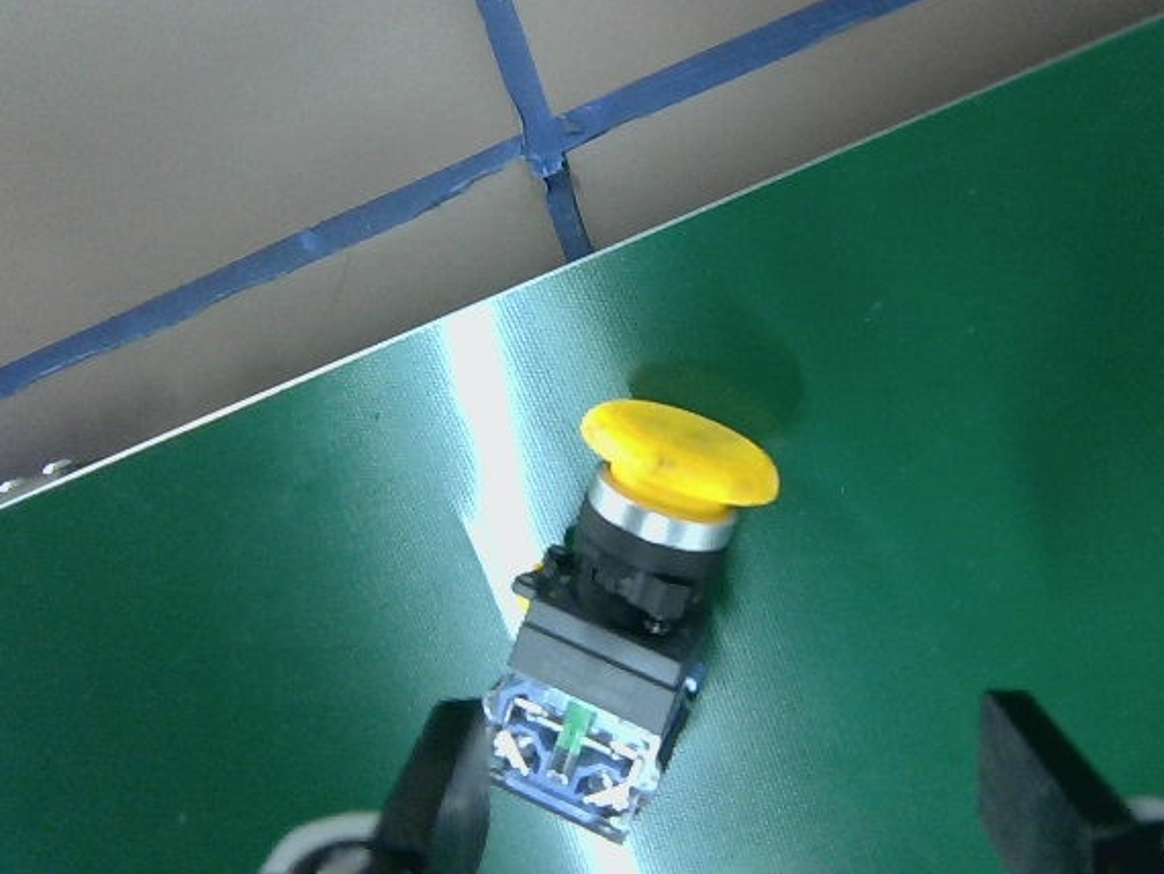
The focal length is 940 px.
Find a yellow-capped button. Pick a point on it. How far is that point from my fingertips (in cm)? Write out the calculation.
Where the fingertips would meet: pixel (729, 732), depth ≈ 16.0 cm
Yellow-capped button: pixel (674, 460), depth ≈ 18.3 cm
Ahead = object depth - fingertip depth = 18.3 - 16.0 = 2.3 cm
Right of the fingertips ≈ -0.9 cm
Down from the fingertips ≈ -4.4 cm
Straight-line distance = √(ahead² + right² + down²) = √(2.3² + (-0.9)² + (-4.4)²) = 5.0 cm
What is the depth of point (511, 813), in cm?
20.9
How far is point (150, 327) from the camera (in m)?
0.296
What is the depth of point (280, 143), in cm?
28.2
